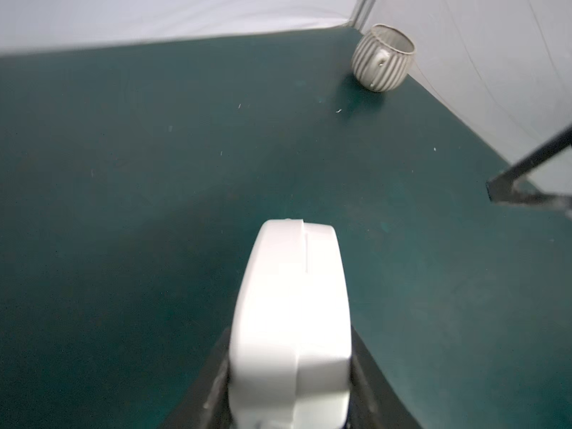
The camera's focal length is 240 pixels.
In three-dimensional space, how far apart are the white alarm at 291,315 and point 293,225 in centimeters? Roughly is fine. 4 cm
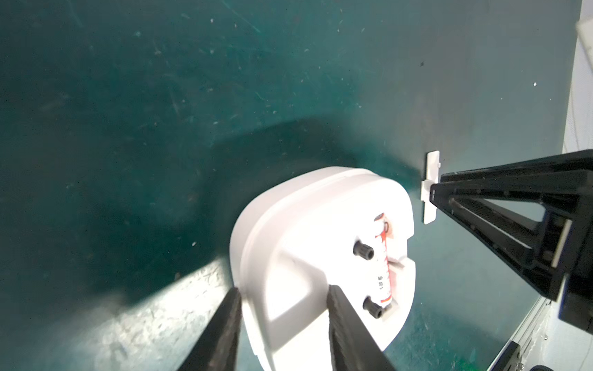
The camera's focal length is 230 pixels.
In three-dimensional space, how far apart are the white alarm clock at 300,222 and point 296,54 in centimeters? Roughly is fine. 8 cm
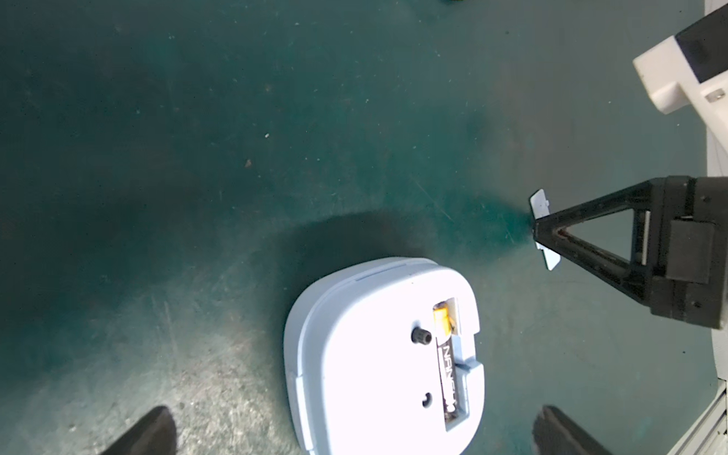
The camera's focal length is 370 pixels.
In three-dimensional space, how far apart are point 54,159 and point 191,122 in centimeters? Roughly is fine. 4 cm
